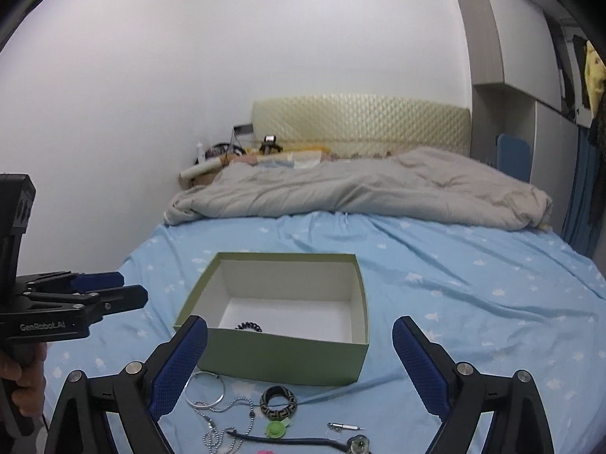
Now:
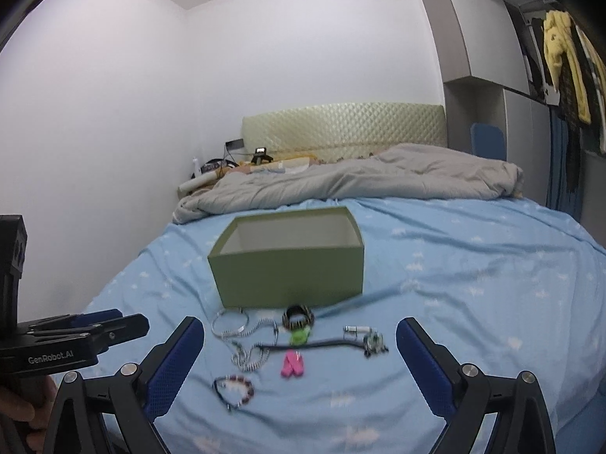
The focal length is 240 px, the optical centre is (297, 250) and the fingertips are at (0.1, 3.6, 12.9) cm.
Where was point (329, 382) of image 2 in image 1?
out of view
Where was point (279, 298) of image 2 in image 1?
[260, 373]
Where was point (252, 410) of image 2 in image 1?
out of view
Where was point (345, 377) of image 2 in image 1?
out of view
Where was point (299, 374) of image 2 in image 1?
out of view
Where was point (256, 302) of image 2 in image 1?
[235, 373]
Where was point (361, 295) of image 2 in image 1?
[357, 383]
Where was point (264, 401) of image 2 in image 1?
out of view
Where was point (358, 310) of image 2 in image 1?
[350, 397]
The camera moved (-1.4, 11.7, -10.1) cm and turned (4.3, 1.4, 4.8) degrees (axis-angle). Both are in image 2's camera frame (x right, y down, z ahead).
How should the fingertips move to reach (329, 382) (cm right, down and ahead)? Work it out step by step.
Match in image 1: out of view, so can't triangulate
Depth ~ 24.3 cm
Right of the camera ~ 3.7 cm
Down from the camera ~ 15.0 cm
From the fingertips = (right, down, depth) - fingertips = (3.7, 15.0, 24.3) - (0.1, 3.6, 12.9) = (3.6, 11.4, 11.4) cm
If I closed now, would that point be between the fingertips? no
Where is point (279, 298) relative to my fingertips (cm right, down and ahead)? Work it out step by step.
Match in image 1: (260, 373)
Lens distortion: too large to triangulate
Depth ~ 37.9 cm
Right of the camera ~ -3.0 cm
Down from the camera ~ 7.7 cm
From the fingertips = (right, down, depth) - fingertips = (-3.0, 7.7, 37.9) - (0.1, 3.6, 12.9) = (-3.1, 4.1, 25.0) cm
If I closed now, would that point be between the fingertips? no
